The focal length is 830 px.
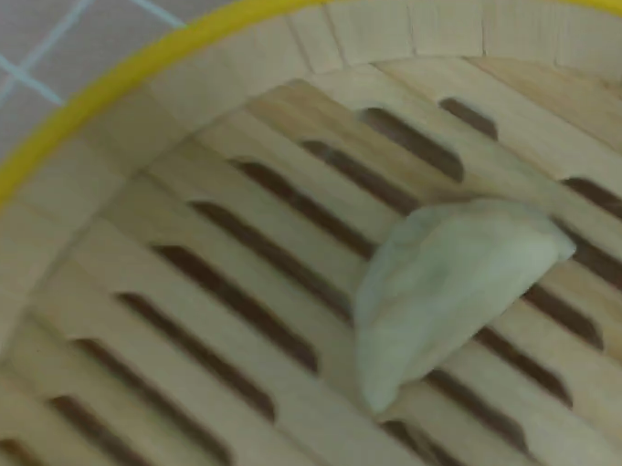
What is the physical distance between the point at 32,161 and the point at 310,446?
9.5 centimetres

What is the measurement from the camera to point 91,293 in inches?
8.68

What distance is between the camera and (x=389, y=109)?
8.95 inches

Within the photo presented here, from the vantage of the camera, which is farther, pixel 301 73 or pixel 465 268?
pixel 301 73

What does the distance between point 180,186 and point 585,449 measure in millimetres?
124

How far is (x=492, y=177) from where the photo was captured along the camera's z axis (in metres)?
0.214

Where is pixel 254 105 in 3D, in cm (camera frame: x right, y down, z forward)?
(-1.5, -3.5, 23.2)

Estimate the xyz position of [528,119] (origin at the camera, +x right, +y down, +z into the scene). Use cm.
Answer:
(5.8, -3.0, 21.7)

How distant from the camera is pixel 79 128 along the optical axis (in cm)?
21.1

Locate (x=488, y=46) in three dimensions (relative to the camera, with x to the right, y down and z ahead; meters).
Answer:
(0.048, -0.051, 0.223)

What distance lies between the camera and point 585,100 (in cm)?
21.5

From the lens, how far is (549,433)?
0.622ft

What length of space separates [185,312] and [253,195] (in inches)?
1.39

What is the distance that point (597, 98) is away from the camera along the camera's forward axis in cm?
21.5

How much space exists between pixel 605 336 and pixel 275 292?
0.272 ft

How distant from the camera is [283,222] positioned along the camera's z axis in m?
0.220

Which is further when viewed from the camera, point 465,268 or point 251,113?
point 251,113

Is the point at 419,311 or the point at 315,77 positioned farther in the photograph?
the point at 315,77

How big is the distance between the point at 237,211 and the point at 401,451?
0.249 feet

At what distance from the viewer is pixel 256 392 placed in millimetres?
207
